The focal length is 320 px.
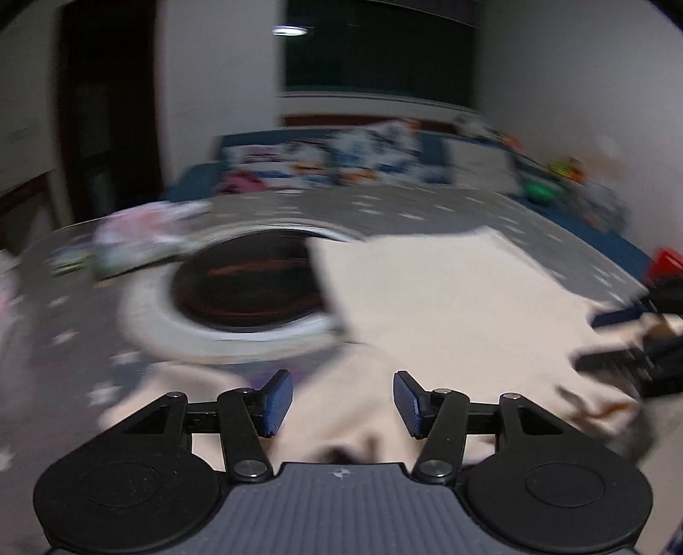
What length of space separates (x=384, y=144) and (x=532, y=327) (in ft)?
6.16

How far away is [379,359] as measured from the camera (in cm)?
24.7

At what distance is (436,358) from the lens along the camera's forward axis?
0.819 ft

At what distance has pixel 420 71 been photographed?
241.2 centimetres

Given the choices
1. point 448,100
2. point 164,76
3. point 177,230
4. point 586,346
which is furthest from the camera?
point 448,100

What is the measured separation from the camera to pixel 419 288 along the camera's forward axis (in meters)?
0.34

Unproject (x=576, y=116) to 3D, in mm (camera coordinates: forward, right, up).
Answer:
(1618, 1763, 1408)

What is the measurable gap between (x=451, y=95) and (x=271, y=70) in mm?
1940

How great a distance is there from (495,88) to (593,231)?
71.90 inches

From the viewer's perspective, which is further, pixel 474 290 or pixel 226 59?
pixel 226 59

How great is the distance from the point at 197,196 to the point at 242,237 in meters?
0.93

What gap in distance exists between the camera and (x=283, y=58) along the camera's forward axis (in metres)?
2.07

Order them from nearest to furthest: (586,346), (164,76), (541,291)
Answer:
1. (586,346)
2. (541,291)
3. (164,76)

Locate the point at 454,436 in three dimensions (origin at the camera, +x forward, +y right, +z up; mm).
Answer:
(73, 28, -35)

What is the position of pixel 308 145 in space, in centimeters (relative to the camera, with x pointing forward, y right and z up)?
(175.0, -21.8, 93.8)

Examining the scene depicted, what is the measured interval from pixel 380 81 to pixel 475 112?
1.06m

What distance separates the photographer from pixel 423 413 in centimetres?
9.6

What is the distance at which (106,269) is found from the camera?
0.33 metres

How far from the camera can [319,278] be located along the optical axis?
1.179ft

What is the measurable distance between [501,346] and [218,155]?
1905 millimetres

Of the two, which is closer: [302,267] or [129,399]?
[129,399]

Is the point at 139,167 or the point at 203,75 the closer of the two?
the point at 203,75

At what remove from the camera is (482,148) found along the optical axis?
80.48 inches
